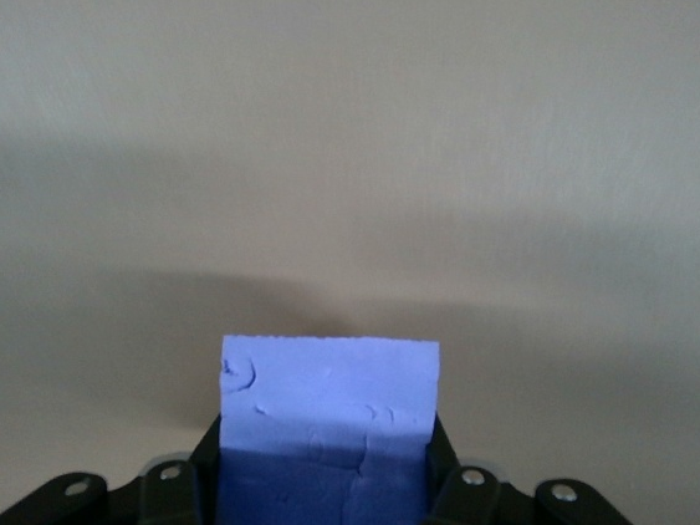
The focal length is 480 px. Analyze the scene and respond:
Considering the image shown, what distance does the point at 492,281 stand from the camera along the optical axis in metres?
0.236

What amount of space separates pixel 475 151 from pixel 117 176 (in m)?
0.163

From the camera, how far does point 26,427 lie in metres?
0.234

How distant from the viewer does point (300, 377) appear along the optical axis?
0.130 m

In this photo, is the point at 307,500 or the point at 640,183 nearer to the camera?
the point at 307,500

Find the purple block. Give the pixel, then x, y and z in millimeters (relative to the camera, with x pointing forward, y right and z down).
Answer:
(328, 442), at (130, -6, 49)

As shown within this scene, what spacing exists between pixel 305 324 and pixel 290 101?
10.3 centimetres

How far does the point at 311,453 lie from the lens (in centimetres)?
13.0

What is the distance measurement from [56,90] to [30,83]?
0.42 inches

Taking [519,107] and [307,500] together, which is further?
[519,107]

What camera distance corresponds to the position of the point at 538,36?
0.710 feet

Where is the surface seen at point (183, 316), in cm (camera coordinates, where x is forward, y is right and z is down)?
(22.9, -7.9, 2.6)

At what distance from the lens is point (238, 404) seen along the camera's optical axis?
5.07 inches

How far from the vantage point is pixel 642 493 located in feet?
0.869

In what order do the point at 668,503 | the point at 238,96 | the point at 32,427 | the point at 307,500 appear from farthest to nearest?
the point at 668,503 > the point at 32,427 > the point at 238,96 > the point at 307,500

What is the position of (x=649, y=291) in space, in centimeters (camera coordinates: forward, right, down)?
(24.3, 15.4, 1.5)

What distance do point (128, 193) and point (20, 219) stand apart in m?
0.049

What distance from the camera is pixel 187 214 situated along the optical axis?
8.68 inches
